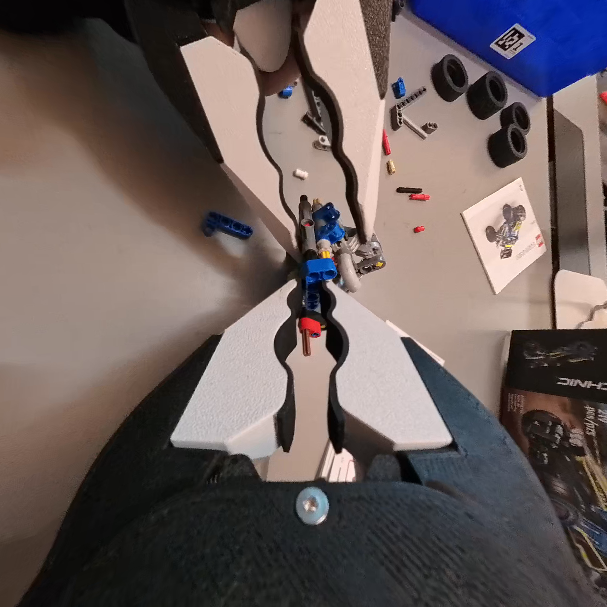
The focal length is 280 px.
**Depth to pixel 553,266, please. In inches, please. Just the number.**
15.6

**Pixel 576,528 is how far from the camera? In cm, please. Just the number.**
23.6

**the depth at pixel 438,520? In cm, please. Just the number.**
4.7

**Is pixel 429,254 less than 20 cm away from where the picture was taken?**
no

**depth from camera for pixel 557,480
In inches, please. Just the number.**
10.0

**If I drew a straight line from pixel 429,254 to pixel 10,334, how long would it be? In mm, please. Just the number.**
319

